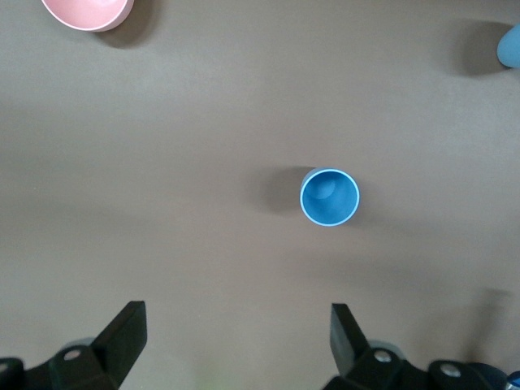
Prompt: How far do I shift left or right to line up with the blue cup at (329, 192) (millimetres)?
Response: Right by 126 millimetres.

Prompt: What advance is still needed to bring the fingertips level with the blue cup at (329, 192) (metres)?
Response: 0.361 metres.

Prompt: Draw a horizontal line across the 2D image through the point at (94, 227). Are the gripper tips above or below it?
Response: Below.

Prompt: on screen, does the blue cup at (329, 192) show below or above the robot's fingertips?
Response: Above.

